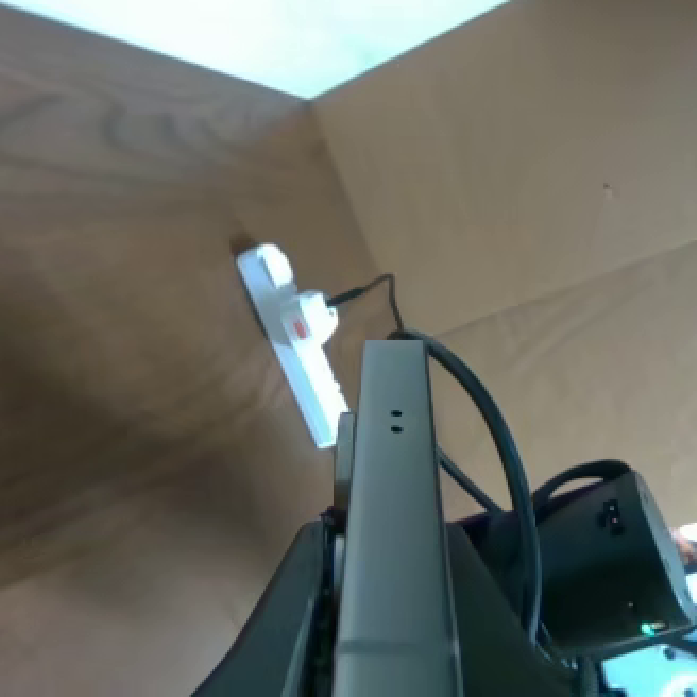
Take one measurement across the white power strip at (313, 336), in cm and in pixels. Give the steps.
True span: about 6.4 cm
Endpoints: (277, 353), (337, 326)
Apparent span = sqrt((337 - 277)^2 + (353 - 326)^2) = 66 px
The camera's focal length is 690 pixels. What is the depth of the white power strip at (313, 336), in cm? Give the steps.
Distance = focal length * true span / apparent span = 690 * 6.4 / 66 = 66.9 cm
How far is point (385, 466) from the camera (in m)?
0.10
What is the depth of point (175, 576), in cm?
43.6
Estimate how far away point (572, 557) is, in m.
0.25
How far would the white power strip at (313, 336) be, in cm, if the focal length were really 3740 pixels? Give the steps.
Distance = focal length * true span / apparent span = 3740 * 6.4 / 66 = 362.7 cm
